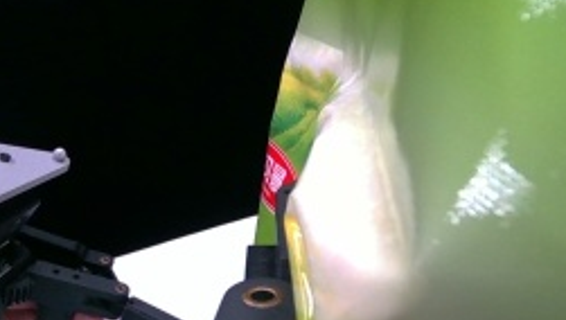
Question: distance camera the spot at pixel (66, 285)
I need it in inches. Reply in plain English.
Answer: The spot at pixel (66, 285) has a depth from the camera of 9.4 in.

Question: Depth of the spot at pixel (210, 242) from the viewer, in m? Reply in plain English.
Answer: The spot at pixel (210, 242) is at a depth of 0.455 m.

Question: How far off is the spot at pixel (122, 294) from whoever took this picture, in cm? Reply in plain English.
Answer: From the viewpoint of this photo, the spot at pixel (122, 294) is 24.7 cm away.

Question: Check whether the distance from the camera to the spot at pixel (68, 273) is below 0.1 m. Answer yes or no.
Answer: no

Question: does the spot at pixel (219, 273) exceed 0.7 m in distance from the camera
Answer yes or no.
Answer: no

